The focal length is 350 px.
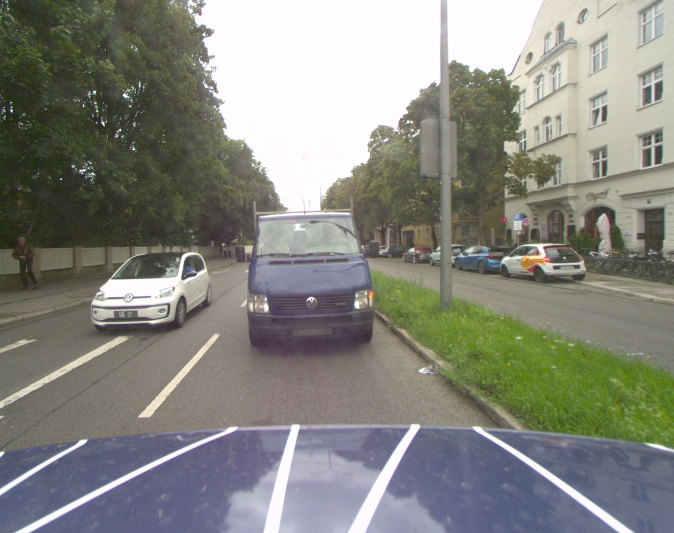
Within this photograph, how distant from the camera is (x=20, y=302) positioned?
9.73 m

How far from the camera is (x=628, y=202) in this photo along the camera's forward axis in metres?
23.0

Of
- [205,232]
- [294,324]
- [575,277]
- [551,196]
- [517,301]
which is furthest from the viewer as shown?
[205,232]

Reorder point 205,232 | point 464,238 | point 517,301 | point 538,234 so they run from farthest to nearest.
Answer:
point 464,238 → point 205,232 → point 538,234 → point 517,301

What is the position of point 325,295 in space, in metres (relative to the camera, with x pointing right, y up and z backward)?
(-0.21, -0.38, -4.92)

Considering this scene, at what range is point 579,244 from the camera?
24.0 meters

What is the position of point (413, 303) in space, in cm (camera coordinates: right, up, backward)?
(151, -75, -767)

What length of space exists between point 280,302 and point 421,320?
2638 millimetres

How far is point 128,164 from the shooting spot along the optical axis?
12734 millimetres

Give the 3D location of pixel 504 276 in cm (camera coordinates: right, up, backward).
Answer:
(768, -43, -1787)

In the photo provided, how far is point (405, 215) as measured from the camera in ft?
109

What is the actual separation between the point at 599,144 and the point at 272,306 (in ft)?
91.9

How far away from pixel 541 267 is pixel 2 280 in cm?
2009

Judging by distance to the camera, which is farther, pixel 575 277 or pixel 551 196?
pixel 551 196

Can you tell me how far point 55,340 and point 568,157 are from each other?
30913mm

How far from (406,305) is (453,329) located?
1.94 m

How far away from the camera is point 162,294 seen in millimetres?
6325

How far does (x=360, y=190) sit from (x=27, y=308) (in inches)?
1474

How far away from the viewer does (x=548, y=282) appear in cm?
1689

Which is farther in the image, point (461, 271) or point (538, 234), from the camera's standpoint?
point (538, 234)

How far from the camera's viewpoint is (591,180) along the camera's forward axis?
84.0 ft

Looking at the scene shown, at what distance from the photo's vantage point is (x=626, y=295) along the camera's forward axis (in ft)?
39.7

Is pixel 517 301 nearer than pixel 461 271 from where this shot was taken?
Yes
